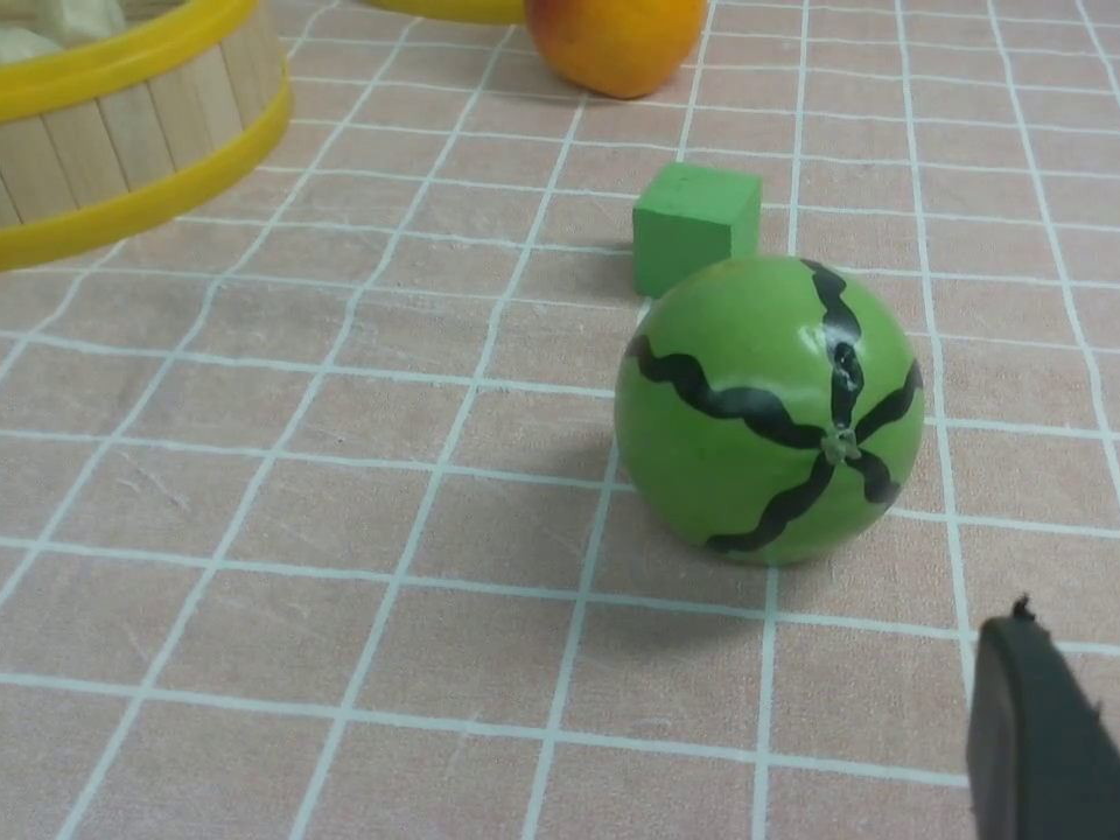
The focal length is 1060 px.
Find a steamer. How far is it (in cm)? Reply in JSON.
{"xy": [79, 128], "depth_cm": 36.9}
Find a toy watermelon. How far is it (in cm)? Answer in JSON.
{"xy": [767, 408], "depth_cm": 23.0}
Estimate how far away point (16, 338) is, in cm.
35.5
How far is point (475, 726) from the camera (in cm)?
24.5
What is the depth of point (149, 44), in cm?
37.4
